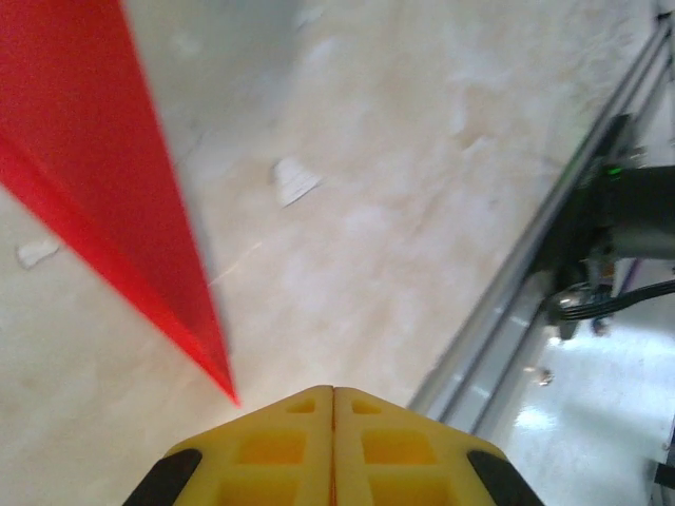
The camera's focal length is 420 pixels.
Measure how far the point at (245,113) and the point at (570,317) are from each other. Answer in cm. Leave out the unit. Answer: 23.2
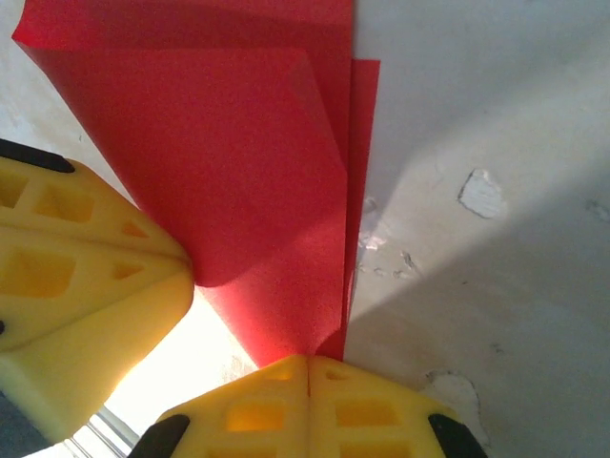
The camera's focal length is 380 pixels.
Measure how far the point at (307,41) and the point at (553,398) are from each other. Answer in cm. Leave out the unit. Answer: 7.6
